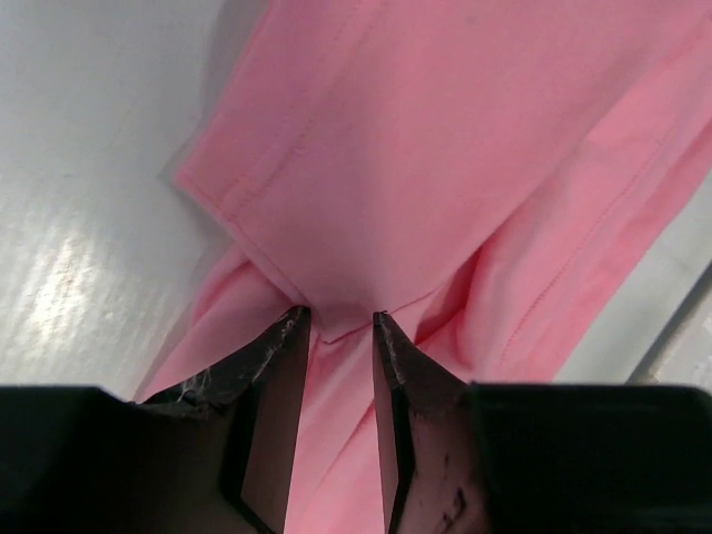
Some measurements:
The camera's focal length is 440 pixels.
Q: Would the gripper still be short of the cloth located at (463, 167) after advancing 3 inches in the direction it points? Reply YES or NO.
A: NO
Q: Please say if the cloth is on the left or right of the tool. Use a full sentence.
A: To line up with the cloth, the gripper must shift right.
